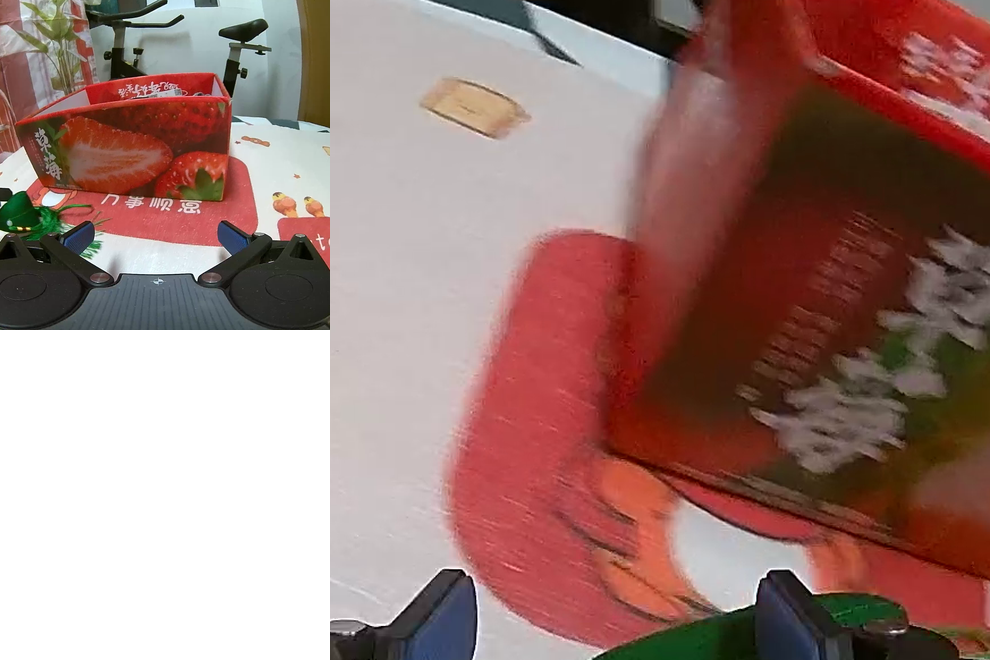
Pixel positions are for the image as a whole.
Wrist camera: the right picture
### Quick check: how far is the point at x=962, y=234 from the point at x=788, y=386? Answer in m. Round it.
0.06 meters

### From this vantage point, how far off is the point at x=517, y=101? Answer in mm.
391 millimeters

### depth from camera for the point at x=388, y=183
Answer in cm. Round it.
30 centimeters

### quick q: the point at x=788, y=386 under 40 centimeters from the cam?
Yep

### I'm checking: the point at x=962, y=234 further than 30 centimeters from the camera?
Nope

